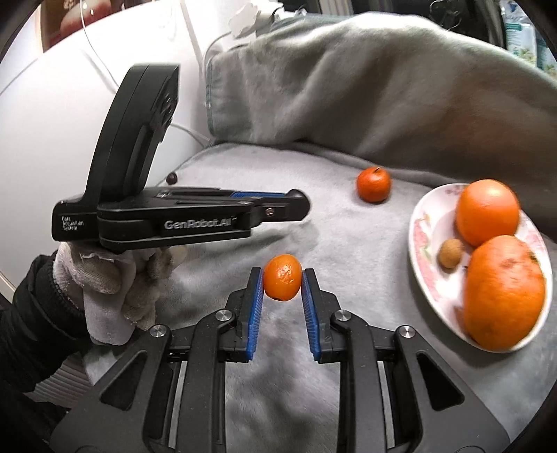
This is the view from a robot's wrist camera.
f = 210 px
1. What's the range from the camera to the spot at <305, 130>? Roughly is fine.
301 mm
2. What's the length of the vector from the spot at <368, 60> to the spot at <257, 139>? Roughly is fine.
243 mm
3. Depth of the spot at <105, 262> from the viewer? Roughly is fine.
94 mm
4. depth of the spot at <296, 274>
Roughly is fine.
123 mm
